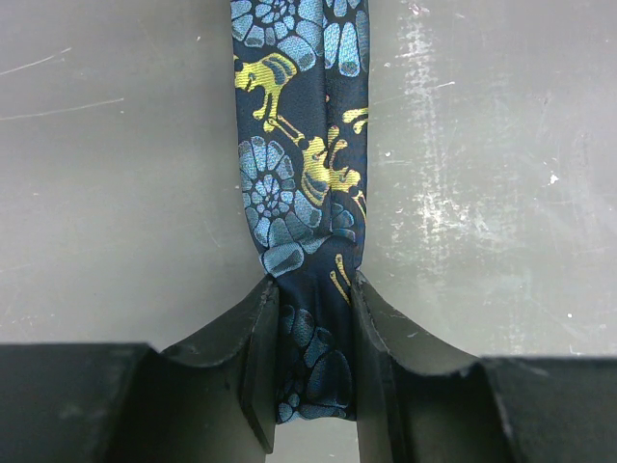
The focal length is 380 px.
> Distance of the spot at pixel 66,249 from the lens? Report lengths in inches. Number only.
6.1
> Which one is deeper in the image, the spot at pixel 355,106 or the spot at pixel 155,449?
spot at pixel 355,106
> Checking: how far is the spot at pixel 282,374 from my camera right now? Report lengths in inches. Number only.
5.1
> Say the depth of the spot at pixel 159,84. Report lengths in inches. Number only.
5.6
> How far off is the spot at pixel 328,395 from whoever took this picture? Report lengths in inches. Number only.
5.0
> At what distance from the camera does the spot at pixel 215,231 appear? Report lengths in inches. Number only.
5.9
> Measure the straight-line distance from the spot at pixel 355,106 to the spot at pixel 155,449. Report lengths in inches. Number only.
4.7
